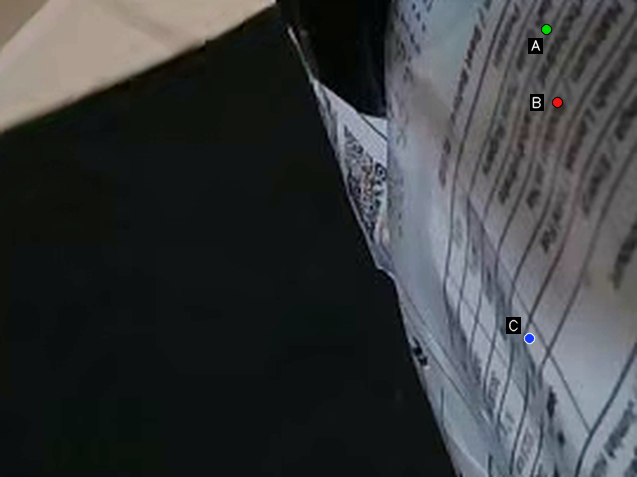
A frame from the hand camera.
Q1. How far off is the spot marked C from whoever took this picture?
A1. 7.7 centimetres

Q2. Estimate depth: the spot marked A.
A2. 6.4 centimetres

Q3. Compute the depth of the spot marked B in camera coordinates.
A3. 6.5 centimetres

